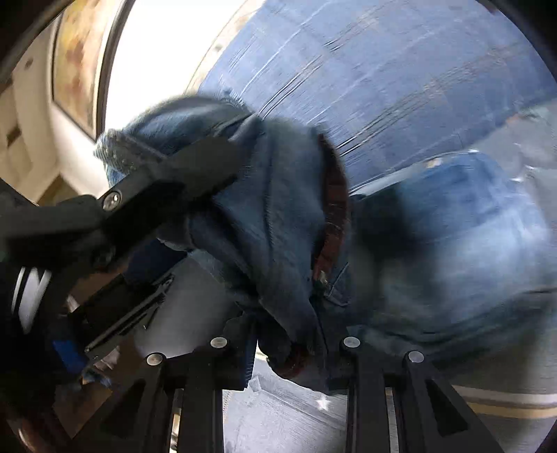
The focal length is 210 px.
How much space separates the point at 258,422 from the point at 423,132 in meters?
0.48

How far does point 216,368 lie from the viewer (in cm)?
6.3

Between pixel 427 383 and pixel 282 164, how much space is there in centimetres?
9.6

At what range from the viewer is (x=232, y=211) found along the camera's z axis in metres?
0.07

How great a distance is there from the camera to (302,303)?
0.267 ft

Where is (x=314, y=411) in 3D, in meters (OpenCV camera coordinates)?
(0.035, 0.162, 0.163)

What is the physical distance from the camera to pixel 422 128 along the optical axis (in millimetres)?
250

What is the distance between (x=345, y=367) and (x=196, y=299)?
1.429ft

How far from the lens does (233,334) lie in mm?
82

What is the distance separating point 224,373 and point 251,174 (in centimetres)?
7.0

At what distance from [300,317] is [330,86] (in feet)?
1.24

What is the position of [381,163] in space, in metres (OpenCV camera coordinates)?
(0.182, -0.146, 0.330)

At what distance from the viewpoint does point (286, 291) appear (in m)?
0.08

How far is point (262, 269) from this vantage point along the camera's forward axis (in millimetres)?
76

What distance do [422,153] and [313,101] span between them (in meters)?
0.21

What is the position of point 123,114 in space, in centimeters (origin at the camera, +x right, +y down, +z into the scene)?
(-93.0, -78.5, 84.3)

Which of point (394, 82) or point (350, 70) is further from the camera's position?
point (350, 70)

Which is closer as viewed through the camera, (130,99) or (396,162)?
(396,162)

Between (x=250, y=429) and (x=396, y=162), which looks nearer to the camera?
(x=250, y=429)

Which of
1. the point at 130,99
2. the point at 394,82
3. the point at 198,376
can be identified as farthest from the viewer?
the point at 130,99

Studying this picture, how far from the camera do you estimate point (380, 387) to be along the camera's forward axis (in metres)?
0.05

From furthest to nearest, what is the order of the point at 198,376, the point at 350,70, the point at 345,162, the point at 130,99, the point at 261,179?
the point at 130,99, the point at 345,162, the point at 350,70, the point at 261,179, the point at 198,376

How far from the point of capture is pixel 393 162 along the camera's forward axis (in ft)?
1.04
